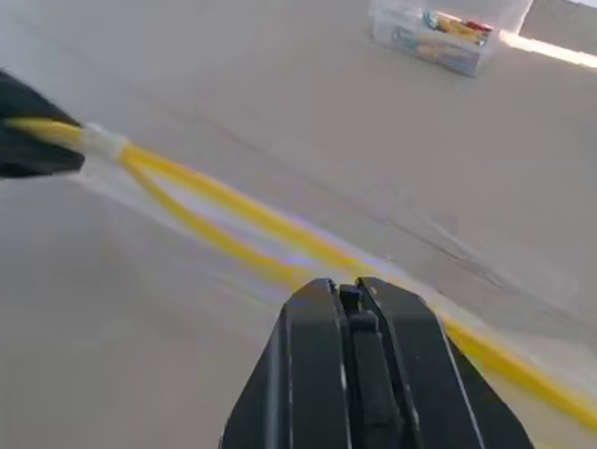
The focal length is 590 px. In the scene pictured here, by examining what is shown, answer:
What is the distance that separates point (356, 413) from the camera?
0.063 m

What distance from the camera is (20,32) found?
1.366 ft

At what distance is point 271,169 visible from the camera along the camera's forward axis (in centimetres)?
31.8

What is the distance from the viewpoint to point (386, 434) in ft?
0.202

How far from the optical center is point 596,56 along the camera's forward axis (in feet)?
1.612

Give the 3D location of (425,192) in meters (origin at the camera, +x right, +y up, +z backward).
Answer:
(0.069, 0.017, -0.321)

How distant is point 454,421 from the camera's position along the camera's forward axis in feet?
0.203

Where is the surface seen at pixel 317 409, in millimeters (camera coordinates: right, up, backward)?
(2, -19, -61)

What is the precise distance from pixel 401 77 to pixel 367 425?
1.287ft

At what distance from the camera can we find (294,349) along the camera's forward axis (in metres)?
0.069

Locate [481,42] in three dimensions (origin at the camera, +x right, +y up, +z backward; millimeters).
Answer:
(137, 137, -446)

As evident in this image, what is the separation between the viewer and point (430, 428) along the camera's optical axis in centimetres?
6.1

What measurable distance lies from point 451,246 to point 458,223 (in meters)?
0.019

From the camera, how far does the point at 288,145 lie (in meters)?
0.339
